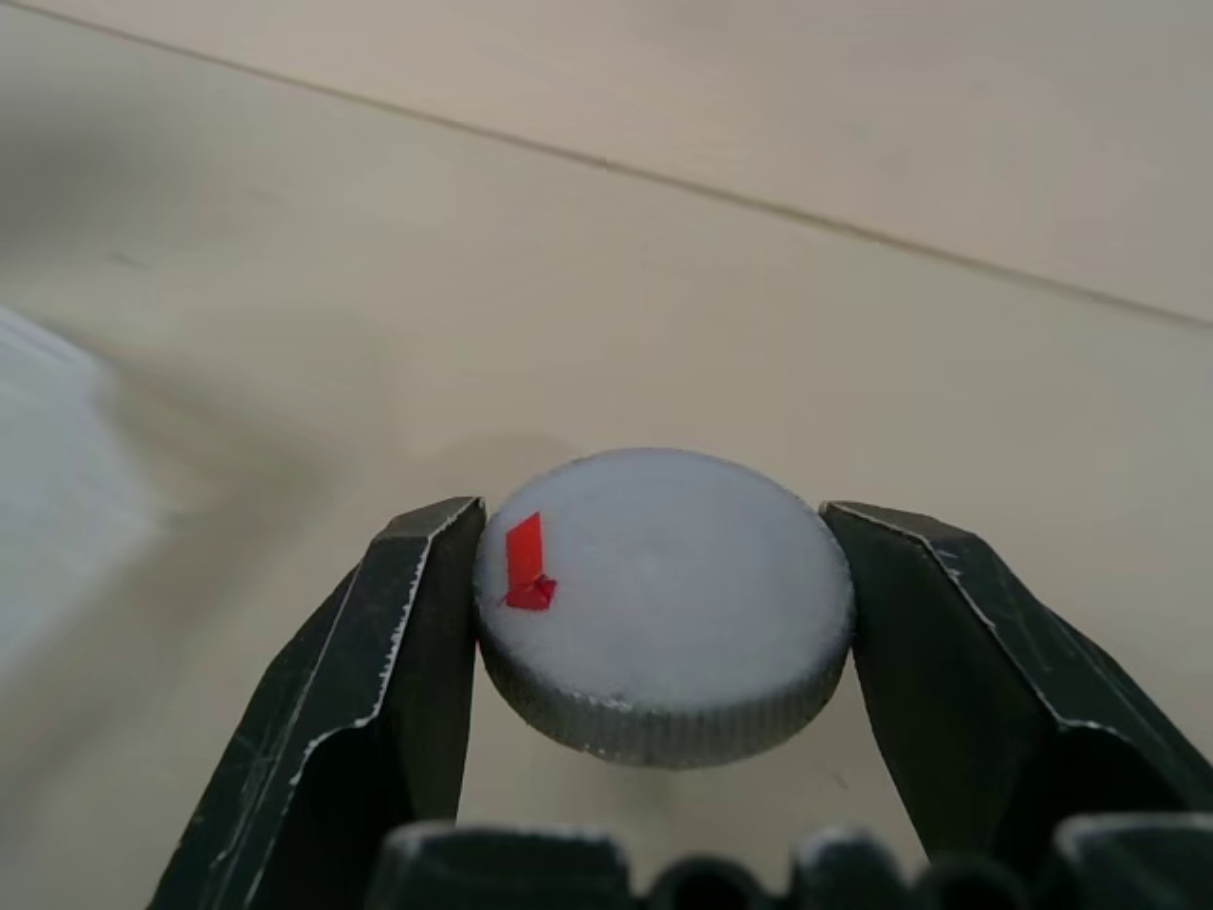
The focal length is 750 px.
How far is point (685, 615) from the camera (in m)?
0.081
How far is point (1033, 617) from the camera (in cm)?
6.6
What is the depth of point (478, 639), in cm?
8.6
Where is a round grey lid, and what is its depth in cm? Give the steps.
Location: (664, 600)
Edges: (478, 608), (853, 608)
Size in pixels = 853 - 478 = 375 px
True size ≈ 4.3 cm
Depth = focal length * true size / size in pixels = 750 * 4.3 / 375 = 8.6 cm
